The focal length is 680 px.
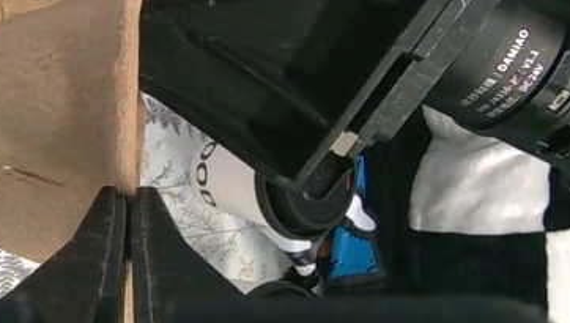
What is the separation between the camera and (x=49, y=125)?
0.143 metres

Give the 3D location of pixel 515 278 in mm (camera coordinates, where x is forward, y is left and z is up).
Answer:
(641, -191, -98)

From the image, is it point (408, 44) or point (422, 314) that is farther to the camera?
point (408, 44)

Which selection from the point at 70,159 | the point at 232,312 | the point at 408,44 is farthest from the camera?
the point at 408,44

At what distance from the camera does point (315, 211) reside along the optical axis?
19.60 inches

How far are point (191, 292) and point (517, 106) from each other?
166 millimetres

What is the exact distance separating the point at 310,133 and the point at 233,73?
28 millimetres

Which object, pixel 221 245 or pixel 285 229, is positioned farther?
pixel 221 245

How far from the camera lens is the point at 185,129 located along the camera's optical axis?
0.570 meters

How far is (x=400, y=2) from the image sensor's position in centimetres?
18.3

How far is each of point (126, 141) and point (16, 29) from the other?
4.2 cm

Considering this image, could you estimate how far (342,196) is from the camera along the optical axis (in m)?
0.518

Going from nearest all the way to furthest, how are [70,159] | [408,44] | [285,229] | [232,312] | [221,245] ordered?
[232,312], [70,159], [408,44], [285,229], [221,245]

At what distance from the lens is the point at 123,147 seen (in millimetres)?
135

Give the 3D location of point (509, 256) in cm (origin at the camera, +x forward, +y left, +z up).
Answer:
(63.8, -18.6, -7.9)

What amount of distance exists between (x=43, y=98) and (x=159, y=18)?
0.195 ft

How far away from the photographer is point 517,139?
24.2 cm

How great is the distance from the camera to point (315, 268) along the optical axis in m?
0.618

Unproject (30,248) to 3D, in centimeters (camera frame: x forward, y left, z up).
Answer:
(16.0, 6.2, -2.2)

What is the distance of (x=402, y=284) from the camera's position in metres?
0.672

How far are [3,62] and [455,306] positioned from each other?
13.2 centimetres

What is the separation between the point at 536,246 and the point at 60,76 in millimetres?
564

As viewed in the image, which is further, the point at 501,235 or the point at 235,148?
the point at 501,235
